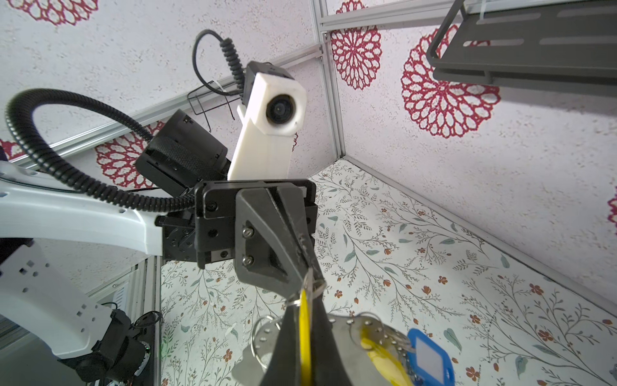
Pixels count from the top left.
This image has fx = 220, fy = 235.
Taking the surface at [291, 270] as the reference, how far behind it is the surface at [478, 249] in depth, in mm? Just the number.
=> 349
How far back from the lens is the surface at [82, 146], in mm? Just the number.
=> 495
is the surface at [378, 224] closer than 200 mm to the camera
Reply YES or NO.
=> NO
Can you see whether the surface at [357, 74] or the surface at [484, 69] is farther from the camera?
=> surface at [357, 74]
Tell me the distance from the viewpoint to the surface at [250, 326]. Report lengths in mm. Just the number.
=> 462
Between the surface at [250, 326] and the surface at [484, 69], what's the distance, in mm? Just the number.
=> 579
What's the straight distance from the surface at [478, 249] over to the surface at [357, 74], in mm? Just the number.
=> 521
